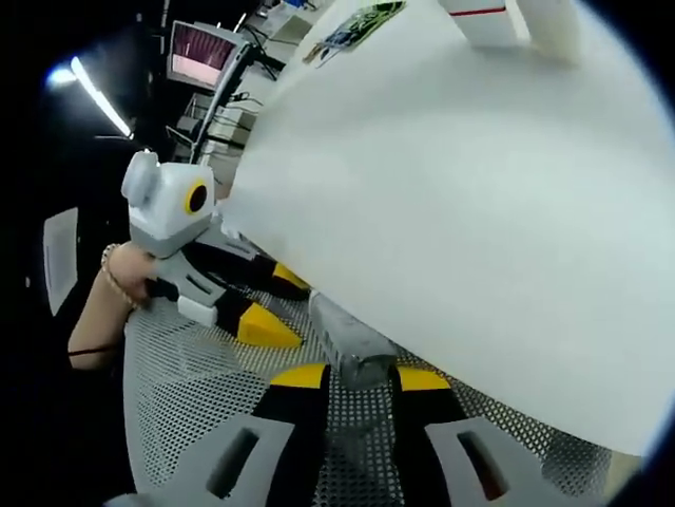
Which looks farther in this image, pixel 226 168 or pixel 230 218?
pixel 226 168

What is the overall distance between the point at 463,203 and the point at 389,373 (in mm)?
91

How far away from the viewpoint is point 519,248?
7.4 centimetres

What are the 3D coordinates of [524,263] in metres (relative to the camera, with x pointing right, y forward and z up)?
(0.072, 0.071, 0.000)

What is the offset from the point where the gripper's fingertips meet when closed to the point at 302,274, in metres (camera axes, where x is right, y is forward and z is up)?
(-0.052, 0.054, 0.047)

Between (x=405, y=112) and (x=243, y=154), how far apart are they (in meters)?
0.444

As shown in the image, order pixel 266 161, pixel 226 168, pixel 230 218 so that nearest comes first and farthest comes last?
pixel 266 161, pixel 230 218, pixel 226 168

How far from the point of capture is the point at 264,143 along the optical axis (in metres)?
0.321

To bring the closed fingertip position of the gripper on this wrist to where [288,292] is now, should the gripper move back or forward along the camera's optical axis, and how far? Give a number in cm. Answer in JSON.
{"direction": "forward", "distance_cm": 7.8}

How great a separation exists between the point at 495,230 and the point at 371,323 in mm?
83

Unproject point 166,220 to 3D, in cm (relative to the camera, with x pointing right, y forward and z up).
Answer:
(-12.8, 11.2, 3.0)

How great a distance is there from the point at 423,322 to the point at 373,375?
37 mm

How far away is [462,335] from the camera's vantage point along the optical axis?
8.8 centimetres

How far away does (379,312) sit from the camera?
4.83 inches

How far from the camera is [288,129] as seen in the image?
0.253 metres

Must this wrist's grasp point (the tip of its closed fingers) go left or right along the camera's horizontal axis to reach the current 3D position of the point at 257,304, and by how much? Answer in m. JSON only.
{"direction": "left", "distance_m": 0.078}

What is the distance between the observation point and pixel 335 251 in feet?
0.505

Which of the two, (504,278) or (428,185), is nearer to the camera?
(504,278)

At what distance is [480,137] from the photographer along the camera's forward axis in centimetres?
8.6

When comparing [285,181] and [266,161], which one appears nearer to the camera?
[285,181]

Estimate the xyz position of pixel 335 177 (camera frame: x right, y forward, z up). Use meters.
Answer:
(-0.012, 0.164, 0.066)

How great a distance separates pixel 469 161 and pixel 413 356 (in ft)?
0.342

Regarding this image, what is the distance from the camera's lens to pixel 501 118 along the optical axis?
0.252 feet

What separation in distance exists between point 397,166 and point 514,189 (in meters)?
0.070

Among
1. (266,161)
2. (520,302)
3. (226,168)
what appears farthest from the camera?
(226,168)

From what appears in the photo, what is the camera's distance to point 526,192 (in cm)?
7.1

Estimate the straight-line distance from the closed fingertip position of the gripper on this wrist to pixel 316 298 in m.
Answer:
0.057
